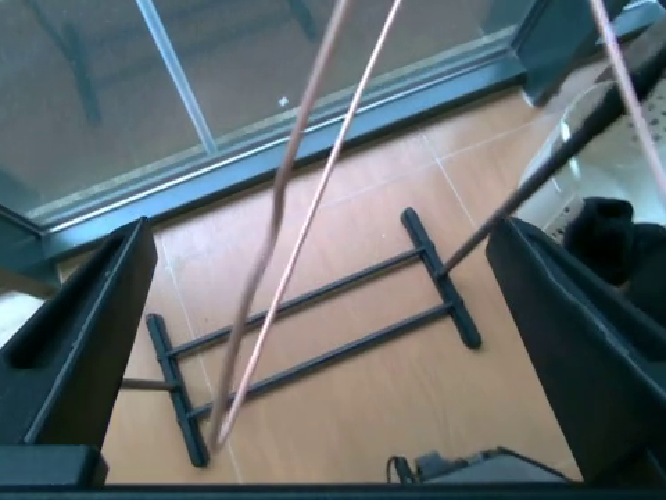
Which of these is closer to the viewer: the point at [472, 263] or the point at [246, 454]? The point at [246, 454]
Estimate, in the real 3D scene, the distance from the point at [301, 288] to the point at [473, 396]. Approximately 0.50m
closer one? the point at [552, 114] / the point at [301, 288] The point at [301, 288]
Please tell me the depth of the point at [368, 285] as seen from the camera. Approximately 1.22m
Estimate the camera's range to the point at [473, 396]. Approximately 1.14m
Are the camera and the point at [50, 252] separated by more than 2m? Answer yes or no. No
